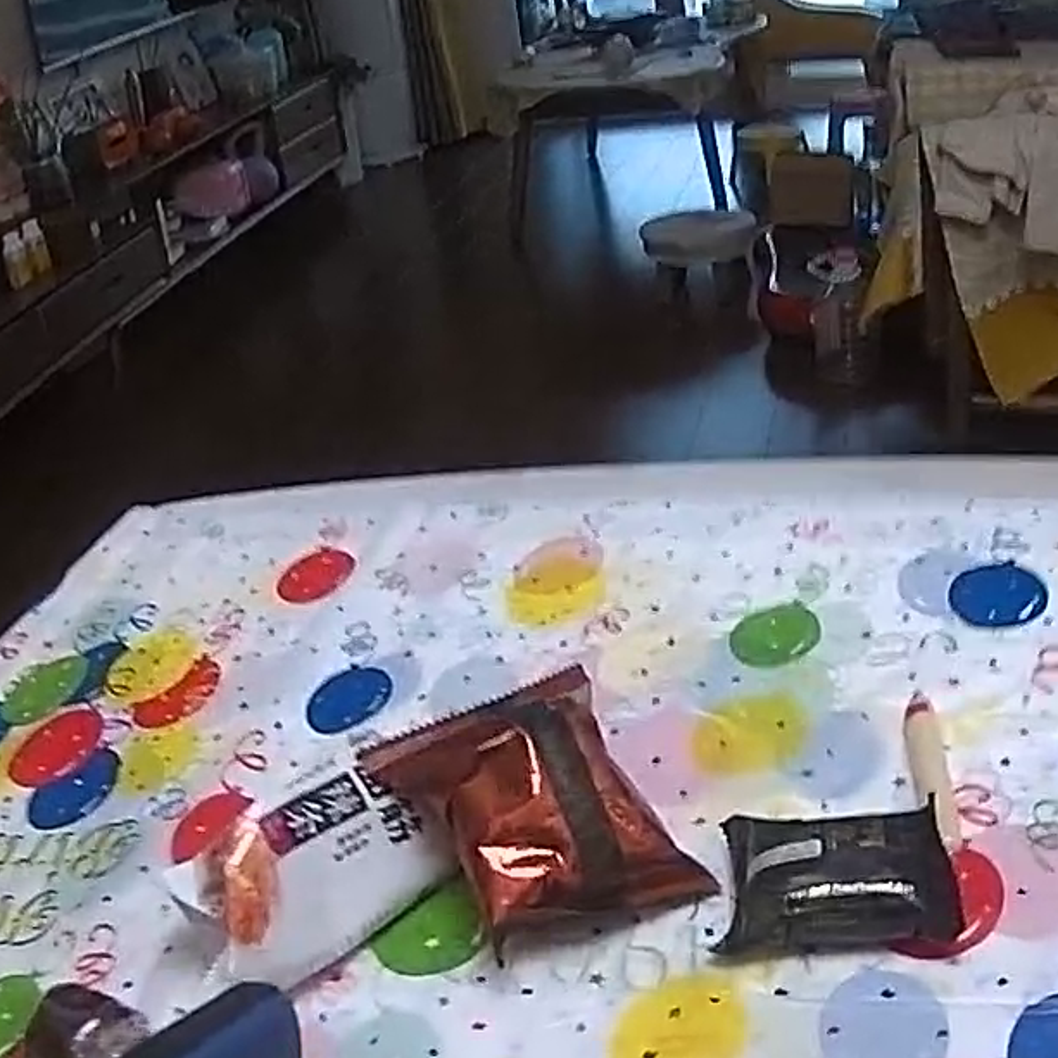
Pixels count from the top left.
To set a block down between the small dark candy located at column 81, row 1026 and the black packet located at column 832, row 887 in the image, which side of the small dark candy located at column 81, row 1026 should it go on, right or left?

right

Suppose a toss meant for the shiny red-brown packet located at column 539, row 810 hit the black packet located at column 832, row 887 instead. Did it go wide to the right or left of the target, as seen by the camera?

right

